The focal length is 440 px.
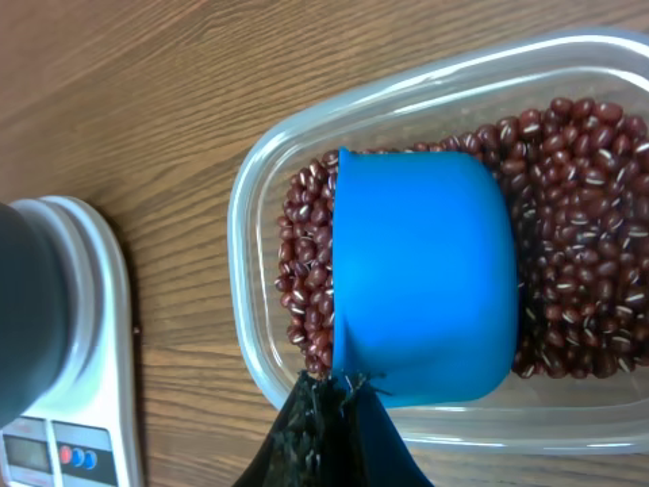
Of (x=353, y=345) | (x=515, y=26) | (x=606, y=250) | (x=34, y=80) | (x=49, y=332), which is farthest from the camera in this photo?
(x=34, y=80)

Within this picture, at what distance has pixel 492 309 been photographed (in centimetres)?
10.4

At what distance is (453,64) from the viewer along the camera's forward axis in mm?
129

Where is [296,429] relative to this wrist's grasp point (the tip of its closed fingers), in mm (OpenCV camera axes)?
(-9, -5, -26)

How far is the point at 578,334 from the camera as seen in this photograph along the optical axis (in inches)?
5.31

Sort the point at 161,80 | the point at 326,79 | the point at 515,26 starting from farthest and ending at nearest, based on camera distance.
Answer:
the point at 161,80 > the point at 326,79 > the point at 515,26

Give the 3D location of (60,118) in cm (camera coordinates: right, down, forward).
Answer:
(-21.5, -10.2, 36.6)

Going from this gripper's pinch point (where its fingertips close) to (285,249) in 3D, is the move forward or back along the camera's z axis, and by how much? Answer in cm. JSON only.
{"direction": "forward", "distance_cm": 7.7}

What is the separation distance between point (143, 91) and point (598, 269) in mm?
303

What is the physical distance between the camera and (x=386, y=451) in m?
0.06

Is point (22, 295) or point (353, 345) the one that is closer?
point (353, 345)

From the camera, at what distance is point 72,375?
0.29 metres

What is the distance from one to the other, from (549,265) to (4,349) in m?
0.26

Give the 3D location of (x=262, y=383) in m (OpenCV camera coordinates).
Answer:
(-0.022, 0.051, 0.162)

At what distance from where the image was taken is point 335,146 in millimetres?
165

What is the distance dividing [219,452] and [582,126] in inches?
10.11

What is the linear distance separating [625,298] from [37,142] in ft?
1.42

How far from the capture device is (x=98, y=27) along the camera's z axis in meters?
0.34

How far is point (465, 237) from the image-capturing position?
10.5 centimetres

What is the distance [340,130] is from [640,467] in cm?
17.1

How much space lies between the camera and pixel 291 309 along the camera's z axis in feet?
0.56

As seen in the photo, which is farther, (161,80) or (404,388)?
(161,80)

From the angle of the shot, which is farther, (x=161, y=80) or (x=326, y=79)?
(x=161, y=80)

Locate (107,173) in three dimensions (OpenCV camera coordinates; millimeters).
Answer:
(-160, -52, 332)

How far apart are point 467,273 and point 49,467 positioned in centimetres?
36.1

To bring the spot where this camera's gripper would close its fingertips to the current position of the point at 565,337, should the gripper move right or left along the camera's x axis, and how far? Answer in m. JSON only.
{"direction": "right", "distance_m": 0.073}

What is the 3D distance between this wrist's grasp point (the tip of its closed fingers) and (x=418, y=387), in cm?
2.5
